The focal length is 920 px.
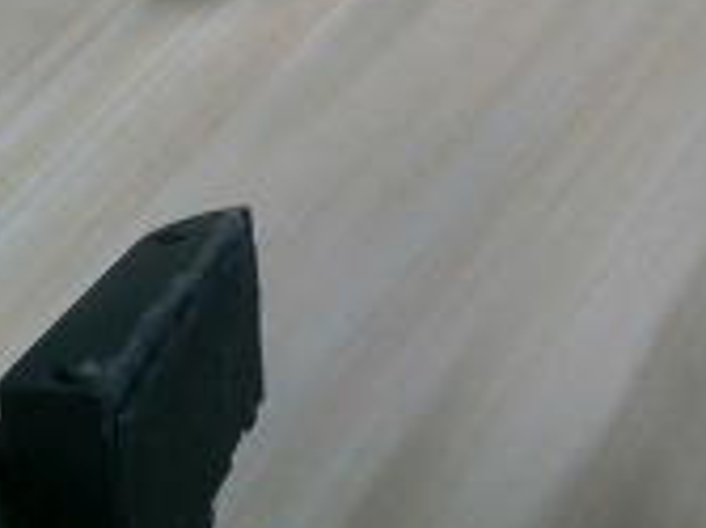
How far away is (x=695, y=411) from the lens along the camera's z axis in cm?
13.5

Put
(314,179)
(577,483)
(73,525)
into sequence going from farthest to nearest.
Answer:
(314,179) → (577,483) → (73,525)

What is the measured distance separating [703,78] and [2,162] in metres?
0.125

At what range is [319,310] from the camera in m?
0.149

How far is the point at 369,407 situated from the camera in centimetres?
14.1

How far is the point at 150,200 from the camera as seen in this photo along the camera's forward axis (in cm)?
16.0

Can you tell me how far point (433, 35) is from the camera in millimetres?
170

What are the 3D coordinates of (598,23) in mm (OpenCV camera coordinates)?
(47, -46, 168)

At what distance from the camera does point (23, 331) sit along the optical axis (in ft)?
0.497

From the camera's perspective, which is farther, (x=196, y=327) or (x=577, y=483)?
(x=577, y=483)

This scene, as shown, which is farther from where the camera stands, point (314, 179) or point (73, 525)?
point (314, 179)

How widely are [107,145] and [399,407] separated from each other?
69mm

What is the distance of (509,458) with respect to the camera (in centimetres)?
13.6

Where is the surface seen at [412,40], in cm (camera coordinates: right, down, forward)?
(1.1, -4.2, 17.0)

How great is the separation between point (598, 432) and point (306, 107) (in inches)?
2.98

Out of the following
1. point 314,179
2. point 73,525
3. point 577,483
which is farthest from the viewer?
point 314,179

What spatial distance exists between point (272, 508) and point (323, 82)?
7.5cm

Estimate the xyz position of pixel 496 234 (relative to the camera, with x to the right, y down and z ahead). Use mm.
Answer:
(24, -5, 151)

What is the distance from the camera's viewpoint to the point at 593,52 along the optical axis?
6.52 inches

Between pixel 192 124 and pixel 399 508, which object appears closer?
pixel 399 508

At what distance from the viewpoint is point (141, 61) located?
0.172 m

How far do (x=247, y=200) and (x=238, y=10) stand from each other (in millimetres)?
41

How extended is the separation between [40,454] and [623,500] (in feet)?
0.292
